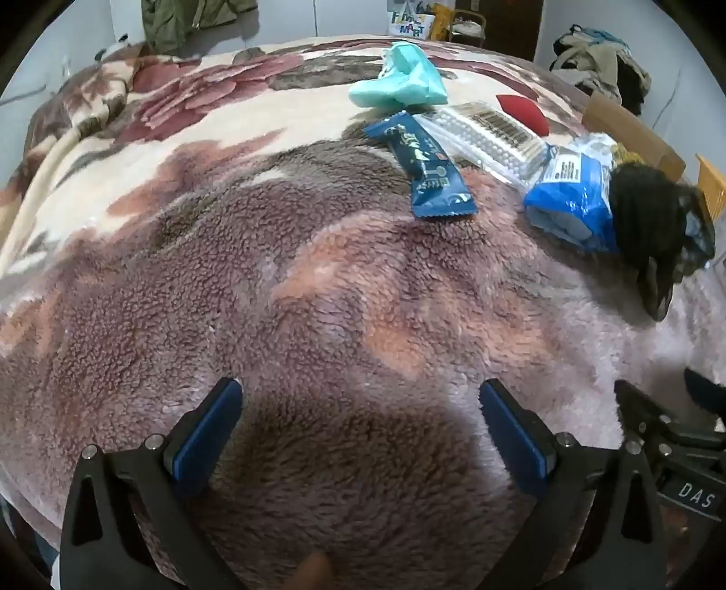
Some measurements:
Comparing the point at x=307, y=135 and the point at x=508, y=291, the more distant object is the point at x=307, y=135.
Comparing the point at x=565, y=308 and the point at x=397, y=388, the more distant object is the point at x=565, y=308.
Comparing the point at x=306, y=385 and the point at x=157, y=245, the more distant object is the point at x=157, y=245.
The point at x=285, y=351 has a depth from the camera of 0.093 m.
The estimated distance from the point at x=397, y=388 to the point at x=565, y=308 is 0.093 m.
